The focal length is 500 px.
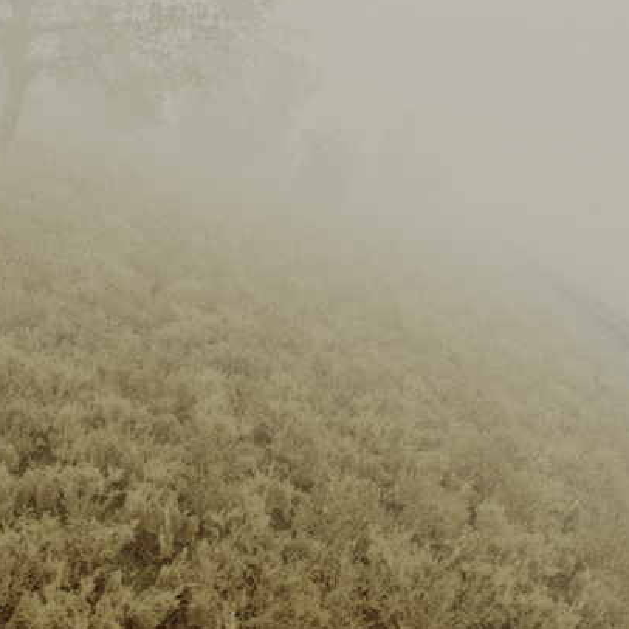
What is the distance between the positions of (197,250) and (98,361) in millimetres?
6138

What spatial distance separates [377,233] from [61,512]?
1944 cm

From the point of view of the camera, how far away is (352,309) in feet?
35.2

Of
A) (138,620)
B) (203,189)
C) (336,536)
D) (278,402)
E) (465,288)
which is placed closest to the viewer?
(138,620)

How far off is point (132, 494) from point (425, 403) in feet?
16.6

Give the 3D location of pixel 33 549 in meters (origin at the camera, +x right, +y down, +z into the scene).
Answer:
(-1.80, 1.51, 3.13)

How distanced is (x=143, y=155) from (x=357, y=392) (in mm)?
18798

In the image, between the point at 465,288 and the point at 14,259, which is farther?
the point at 465,288

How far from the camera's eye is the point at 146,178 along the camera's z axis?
16582mm

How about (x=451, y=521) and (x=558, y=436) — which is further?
(x=558, y=436)

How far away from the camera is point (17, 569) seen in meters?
3.22

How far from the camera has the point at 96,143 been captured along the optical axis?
19.7 meters

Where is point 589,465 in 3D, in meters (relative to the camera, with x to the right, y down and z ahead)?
(4.06, 2.24, 7.05)

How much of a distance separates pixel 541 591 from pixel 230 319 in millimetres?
5476

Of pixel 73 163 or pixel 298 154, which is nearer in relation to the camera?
pixel 73 163

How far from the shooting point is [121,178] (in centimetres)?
1486

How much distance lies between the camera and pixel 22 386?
15.2 ft

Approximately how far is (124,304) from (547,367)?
27.9 ft

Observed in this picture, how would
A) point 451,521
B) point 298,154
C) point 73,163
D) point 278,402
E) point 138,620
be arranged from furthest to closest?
1. point 298,154
2. point 73,163
3. point 278,402
4. point 451,521
5. point 138,620

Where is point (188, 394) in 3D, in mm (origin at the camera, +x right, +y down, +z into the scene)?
(-1504, 971, 5923)

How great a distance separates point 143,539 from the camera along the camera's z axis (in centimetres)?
407

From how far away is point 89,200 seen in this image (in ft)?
39.6
